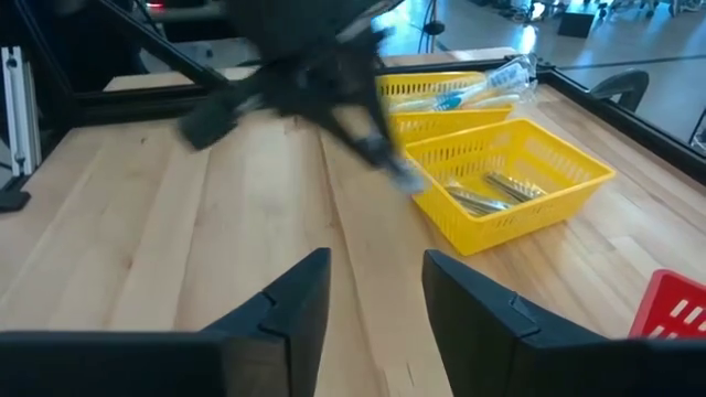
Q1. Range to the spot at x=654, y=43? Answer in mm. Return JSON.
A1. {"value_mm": 3249}

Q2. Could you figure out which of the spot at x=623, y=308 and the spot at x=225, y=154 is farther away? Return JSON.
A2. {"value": "spot at x=225, y=154"}

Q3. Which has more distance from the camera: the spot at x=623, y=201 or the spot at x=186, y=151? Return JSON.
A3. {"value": "spot at x=186, y=151"}

